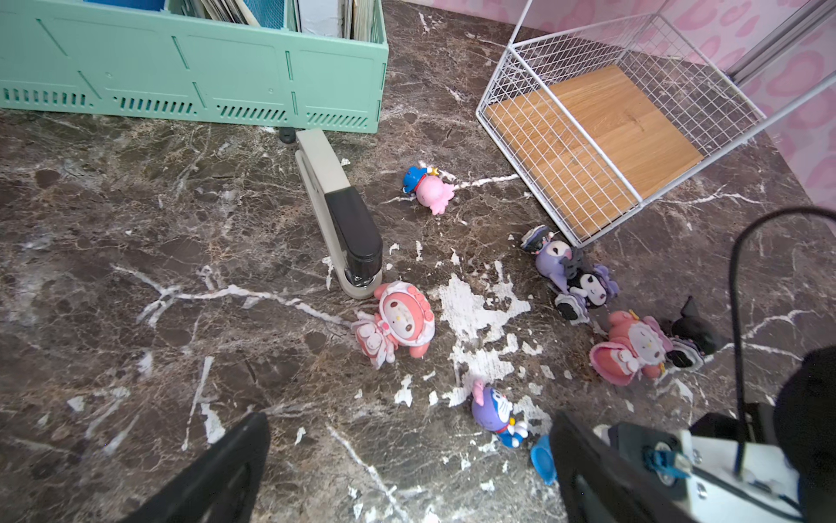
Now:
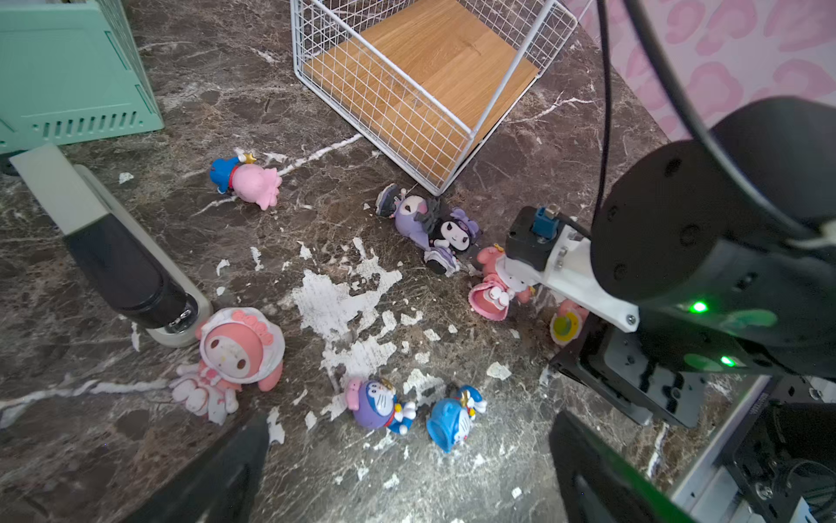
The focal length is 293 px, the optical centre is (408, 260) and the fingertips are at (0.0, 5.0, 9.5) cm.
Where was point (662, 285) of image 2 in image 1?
out of view
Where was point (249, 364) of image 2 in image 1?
[413, 330]
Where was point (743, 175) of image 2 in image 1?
out of view
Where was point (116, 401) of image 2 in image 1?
[308, 320]
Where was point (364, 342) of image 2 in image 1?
[487, 353]
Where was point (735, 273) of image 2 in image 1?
out of view
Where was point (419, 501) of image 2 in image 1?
[508, 517]
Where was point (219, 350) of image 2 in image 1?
[396, 310]
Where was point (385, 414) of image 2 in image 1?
[503, 421]
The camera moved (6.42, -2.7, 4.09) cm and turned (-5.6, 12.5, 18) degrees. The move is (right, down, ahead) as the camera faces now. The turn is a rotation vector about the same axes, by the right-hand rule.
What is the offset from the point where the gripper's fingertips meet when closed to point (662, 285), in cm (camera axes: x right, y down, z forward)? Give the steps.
Match in image 1: out of view, so can't triangulate
Depth ≈ 9.9 cm
Right of the camera = (x − centre x) × depth / focal length = (662 − 408) × 9.9 / 293 = 8.6 cm
Down from the camera = (y − centre y) × depth / focal length = (285 − 260) × 9.9 / 293 = 0.8 cm
Offset = (right, down, depth) − fingertips = (8.6, 0.8, 9.9) − (0.0, 5.0, 9.5) = (8.6, -4.2, 0.4) cm
Would closing now pinch that exact spot? no
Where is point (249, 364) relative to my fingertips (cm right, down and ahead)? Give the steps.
Match in image 1: (413, 330)
Lens distortion: small
With the camera's turn undone = (413, 330) rotated by (5.6, -12.5, -18) degrees = (367, 306)
Disparity in x = 367 − 249 = 118 px
Pixels from centre = 367 − 408 = -41 px
Depth = (focal length × move right − pixels from centre × move ahead) / disparity = (293 × 6.42 − (-41) × 4.09) / 118 = (1881.06 − (-167.69)) / 118 = 2048.75 / 118 = 17.4 cm
Right of the camera ≈ -9.4 cm
Down from the camera ≈ 5.8 cm
Offset = (right, down, depth) − fingertips = (-9.4, 5.8, 17.4) − (0.0, 5.0, 9.5) = (-9.4, 0.8, 7.9) cm
Would closing now pinch that exact spot? no
